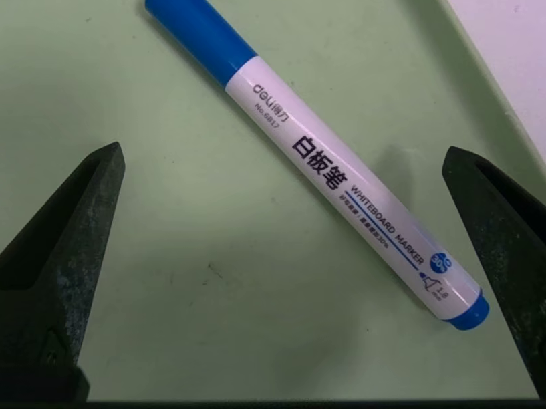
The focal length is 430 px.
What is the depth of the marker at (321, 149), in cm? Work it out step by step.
Physical size ≈ 1.6 cm
Edges: (299, 170), (336, 135)
Size in the image = √((336 - 299)² + (170 - 135)²) = 51 px
Distance from the camera = focal length · physical size / size in the image = 430 · 1.6 / 51 = 13.5 cm
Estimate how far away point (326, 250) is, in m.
0.144
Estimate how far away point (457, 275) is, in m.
0.129
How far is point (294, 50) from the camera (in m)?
0.149
